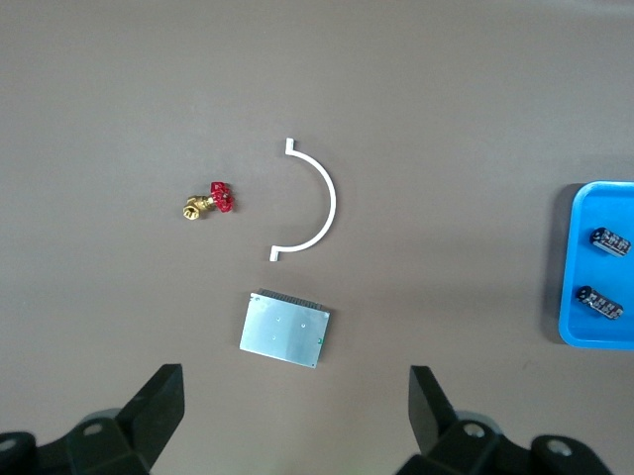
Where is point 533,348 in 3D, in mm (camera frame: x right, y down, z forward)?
(359, 180, 641)

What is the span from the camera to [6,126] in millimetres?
641

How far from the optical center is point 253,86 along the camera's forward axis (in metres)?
0.612

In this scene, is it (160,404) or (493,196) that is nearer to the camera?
(160,404)

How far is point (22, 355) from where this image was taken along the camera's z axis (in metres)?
0.692

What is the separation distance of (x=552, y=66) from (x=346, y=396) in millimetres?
628

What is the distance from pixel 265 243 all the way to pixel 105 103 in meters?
0.351

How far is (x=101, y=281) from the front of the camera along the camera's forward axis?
667 millimetres

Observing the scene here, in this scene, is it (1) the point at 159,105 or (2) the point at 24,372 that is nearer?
(1) the point at 159,105

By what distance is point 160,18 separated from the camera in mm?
606

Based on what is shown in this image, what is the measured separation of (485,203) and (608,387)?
0.379 metres

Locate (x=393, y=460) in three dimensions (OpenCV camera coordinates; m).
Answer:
(0.131, 0.391, 0.679)

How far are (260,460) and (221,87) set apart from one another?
654 millimetres

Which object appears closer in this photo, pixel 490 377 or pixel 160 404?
pixel 160 404

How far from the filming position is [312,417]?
67.8cm

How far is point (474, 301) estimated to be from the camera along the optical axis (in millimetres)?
636

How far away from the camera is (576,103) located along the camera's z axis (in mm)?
589

